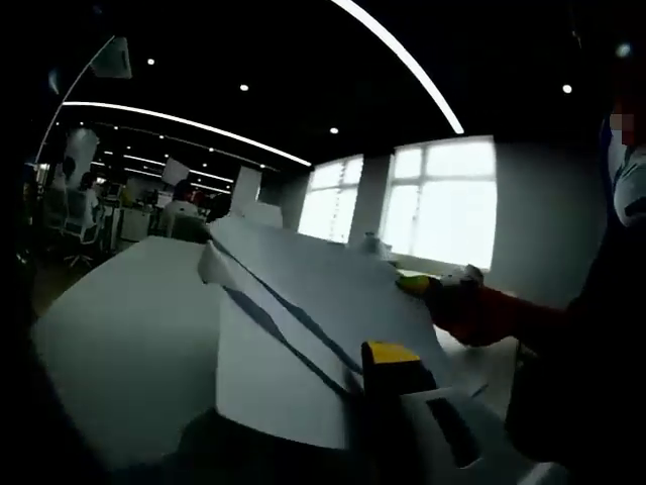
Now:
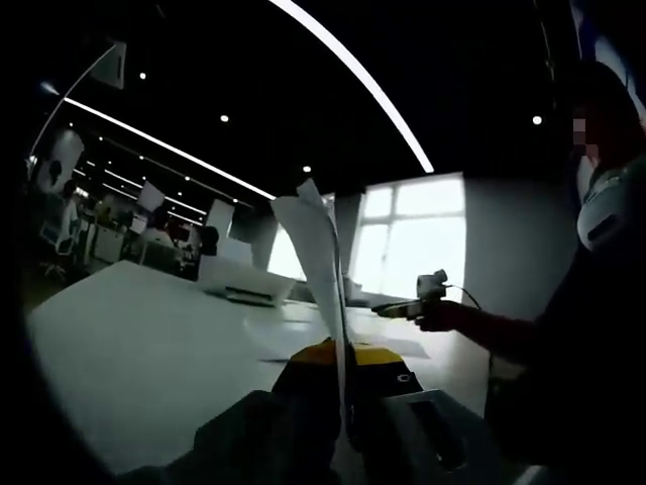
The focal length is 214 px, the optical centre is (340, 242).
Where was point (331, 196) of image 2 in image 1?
[360, 157]
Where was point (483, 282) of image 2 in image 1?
[513, 250]
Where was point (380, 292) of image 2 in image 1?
[409, 253]
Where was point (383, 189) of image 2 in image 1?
[412, 150]
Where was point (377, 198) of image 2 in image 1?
[406, 159]
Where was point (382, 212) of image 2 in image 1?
[412, 173]
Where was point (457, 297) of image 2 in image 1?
[486, 263]
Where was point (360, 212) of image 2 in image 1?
[390, 173]
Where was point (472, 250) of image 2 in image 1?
[503, 215]
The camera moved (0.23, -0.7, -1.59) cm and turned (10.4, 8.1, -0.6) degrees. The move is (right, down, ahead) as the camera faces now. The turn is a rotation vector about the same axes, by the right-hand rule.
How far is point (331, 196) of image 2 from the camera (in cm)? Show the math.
Same point in image 1: (360, 157)
Lens distortion: small
Corrected for the turn = (360, 157) rotated by (-10.4, -8.1, 0.6) degrees = (330, 200)
Disparity in y = 200 − 196 = 4 px, too small to triangulate
Depth ≈ 410.8 cm
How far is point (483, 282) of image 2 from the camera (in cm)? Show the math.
Same point in image 1: (513, 250)
Lens distortion: too large to triangulate
Depth ≈ 197.8 cm
